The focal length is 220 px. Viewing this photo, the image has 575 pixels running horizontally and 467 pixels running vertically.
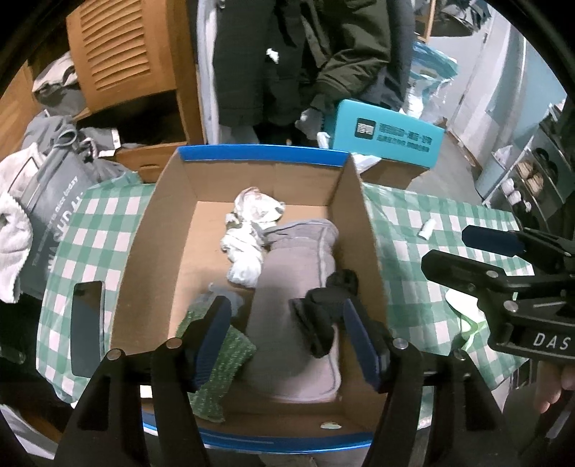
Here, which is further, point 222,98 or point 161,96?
point 161,96

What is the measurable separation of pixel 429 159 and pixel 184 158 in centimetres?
63.7

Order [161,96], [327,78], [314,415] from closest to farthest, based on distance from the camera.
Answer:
[314,415], [327,78], [161,96]

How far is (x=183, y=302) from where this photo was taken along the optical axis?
258mm

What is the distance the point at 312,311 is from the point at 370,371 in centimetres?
12.9

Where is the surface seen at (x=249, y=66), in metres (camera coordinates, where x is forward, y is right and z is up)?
(0.384, -0.084, 0.404)

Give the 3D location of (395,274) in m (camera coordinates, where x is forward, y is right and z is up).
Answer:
(0.293, 0.160, -0.047)

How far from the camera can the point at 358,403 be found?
163mm

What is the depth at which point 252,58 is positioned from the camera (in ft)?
1.213

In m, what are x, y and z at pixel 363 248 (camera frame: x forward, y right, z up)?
(0.207, 0.076, -0.007)

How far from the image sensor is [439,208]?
368 mm

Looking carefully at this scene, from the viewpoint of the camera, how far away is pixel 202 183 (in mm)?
303

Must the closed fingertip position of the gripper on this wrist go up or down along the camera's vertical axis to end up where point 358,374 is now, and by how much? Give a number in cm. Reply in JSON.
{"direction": "down", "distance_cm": 9.6}

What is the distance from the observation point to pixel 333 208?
0.320 meters

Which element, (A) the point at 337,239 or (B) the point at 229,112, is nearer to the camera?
(A) the point at 337,239

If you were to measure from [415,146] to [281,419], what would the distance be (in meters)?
0.664

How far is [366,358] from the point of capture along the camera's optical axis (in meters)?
0.072

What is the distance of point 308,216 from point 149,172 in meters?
0.746

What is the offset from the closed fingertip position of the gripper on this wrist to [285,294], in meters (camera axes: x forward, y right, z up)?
(0.089, 0.000, -0.018)

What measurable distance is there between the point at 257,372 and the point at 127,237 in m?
0.298

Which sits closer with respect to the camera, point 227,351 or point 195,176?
point 227,351

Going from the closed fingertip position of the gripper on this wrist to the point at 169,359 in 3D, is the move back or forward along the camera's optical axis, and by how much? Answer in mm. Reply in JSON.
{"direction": "back", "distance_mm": 69}

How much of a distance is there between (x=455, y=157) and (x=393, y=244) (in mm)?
1554

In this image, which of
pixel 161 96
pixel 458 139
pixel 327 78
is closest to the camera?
pixel 327 78

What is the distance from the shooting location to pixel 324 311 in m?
0.191

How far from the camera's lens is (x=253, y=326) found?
0.218 metres

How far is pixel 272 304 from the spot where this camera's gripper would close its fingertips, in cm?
9.4
